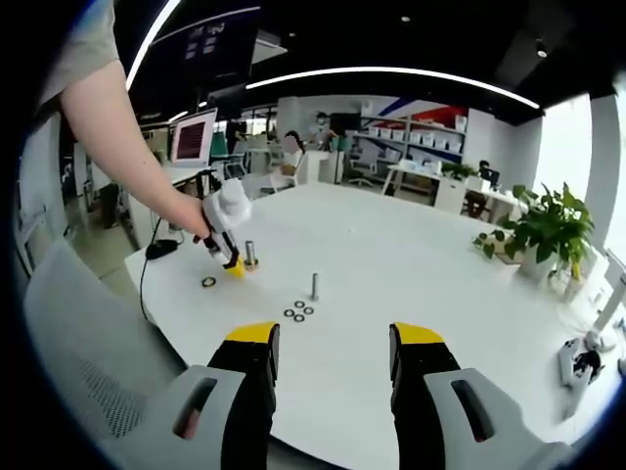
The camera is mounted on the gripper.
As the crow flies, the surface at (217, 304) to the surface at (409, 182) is 4.762 m.
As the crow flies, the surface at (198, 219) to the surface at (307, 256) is 0.291 m.
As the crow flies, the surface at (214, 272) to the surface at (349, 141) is 4.253 m.
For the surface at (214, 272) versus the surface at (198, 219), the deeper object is the surface at (214, 272).
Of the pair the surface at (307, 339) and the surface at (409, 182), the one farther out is the surface at (409, 182).
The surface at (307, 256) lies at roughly 0.513 m from the camera.
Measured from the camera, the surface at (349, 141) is 4.068 m away.
